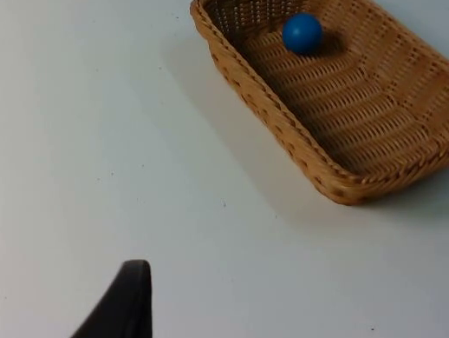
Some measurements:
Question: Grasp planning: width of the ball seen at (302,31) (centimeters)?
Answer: Width-wise, the ball seen at (302,31) comes in at 5 centimeters.

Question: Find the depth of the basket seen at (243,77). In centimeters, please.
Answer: The z-distance from the camera to the basket seen at (243,77) is 54 centimeters.

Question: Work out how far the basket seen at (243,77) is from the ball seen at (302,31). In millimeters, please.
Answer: Straight-line distance, the basket seen at (243,77) to the ball seen at (302,31): 126 millimeters.

